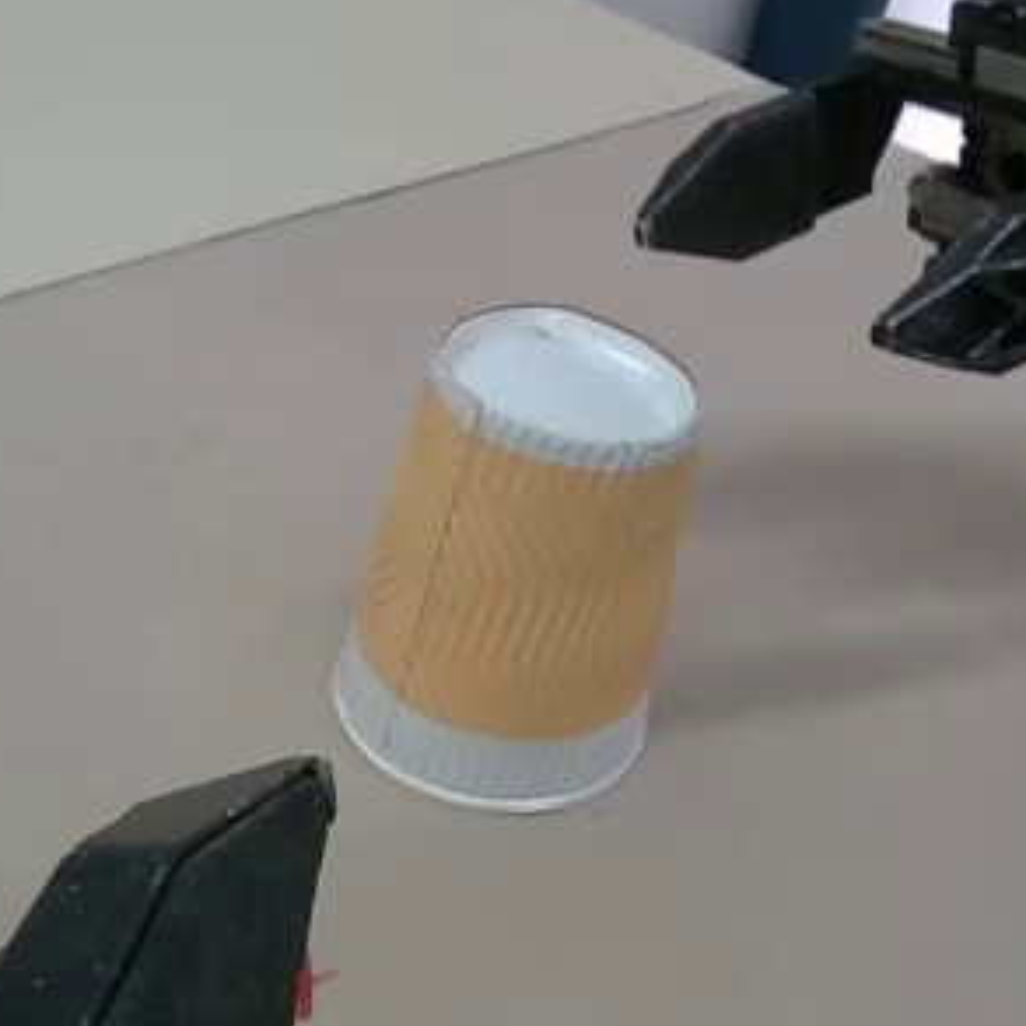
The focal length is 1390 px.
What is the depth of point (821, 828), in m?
0.31
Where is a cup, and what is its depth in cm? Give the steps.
Position in the image: (502, 656)
Endpoints: (458, 804), (608, 323)
Apparent size = √((608 − 458)² + (804 − 323)²) = 504 px
Real size ≈ 10.1 cm
Depth = focal length × real size / apparent size = 1390 × 10.1 / 504 = 27.9 cm
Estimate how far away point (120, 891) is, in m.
0.07
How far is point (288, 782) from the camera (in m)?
0.10
